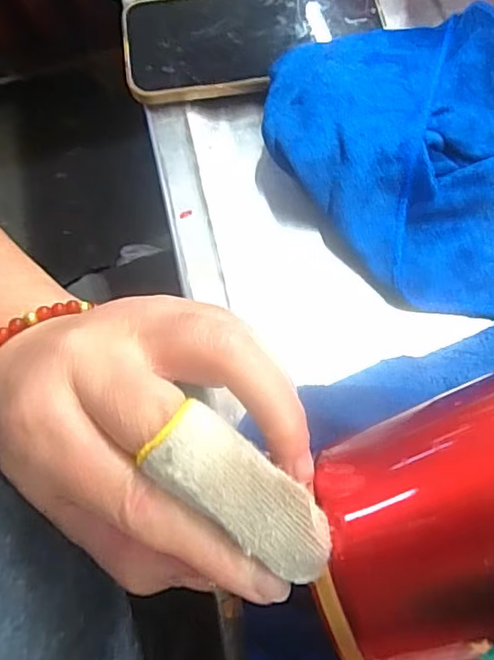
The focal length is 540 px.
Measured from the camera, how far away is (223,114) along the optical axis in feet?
1.078

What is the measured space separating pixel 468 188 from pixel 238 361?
190 millimetres

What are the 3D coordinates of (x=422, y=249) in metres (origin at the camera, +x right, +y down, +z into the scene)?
(0.099, -0.045, 0.284)

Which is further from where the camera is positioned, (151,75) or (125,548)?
(151,75)

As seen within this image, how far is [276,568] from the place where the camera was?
0.149 meters

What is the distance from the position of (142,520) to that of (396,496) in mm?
80

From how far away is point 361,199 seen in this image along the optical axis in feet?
0.895

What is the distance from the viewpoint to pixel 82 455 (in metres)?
0.156

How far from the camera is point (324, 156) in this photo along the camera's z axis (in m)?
0.274

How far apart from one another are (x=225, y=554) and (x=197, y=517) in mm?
13

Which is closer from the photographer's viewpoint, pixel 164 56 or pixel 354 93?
pixel 354 93

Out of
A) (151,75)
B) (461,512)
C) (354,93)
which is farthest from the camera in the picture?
(151,75)

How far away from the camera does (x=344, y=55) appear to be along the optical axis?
284 mm

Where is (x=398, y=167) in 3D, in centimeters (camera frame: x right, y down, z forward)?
(7.9, -8.2, 26.2)

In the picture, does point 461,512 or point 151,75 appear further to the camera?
point 151,75

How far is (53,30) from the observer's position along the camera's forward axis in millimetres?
1060

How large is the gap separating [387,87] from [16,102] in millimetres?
1103

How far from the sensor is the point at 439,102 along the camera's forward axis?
26.9cm

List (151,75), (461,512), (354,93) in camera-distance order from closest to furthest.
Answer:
(461,512) → (354,93) → (151,75)

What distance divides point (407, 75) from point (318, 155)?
2.67 inches

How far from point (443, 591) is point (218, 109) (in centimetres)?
28.3

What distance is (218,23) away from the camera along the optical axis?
33.2 cm

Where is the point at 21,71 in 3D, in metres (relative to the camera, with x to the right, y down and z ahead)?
(-0.436, -0.523, 1.143)
